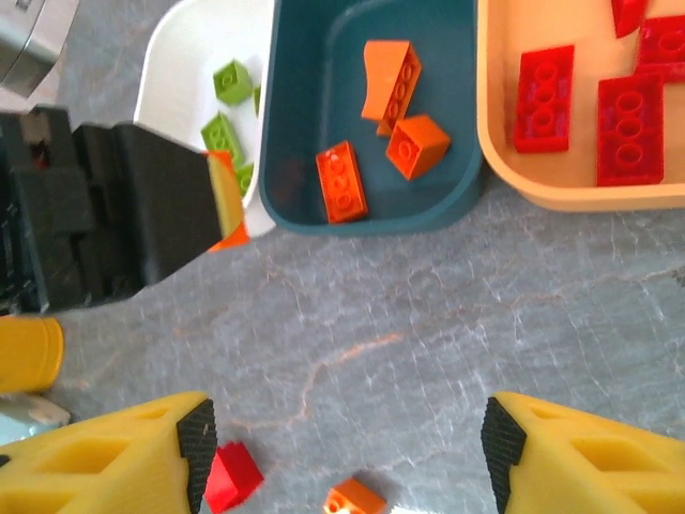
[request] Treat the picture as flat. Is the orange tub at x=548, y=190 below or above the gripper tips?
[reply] above
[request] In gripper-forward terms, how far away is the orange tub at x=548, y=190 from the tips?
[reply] 5.4 inches
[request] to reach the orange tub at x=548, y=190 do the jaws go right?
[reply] yes
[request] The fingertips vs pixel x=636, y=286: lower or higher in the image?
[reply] lower
